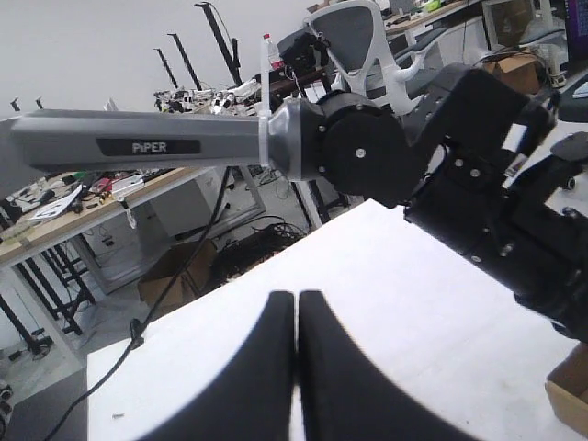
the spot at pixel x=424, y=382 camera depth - 45.3 cm.
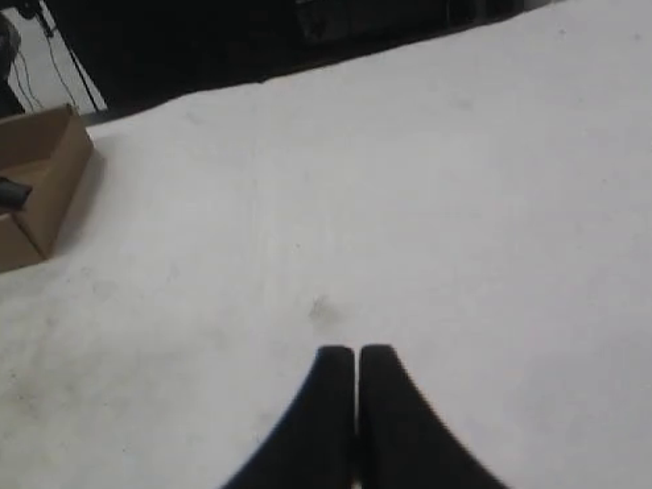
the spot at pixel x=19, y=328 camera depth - 38.8 cm.
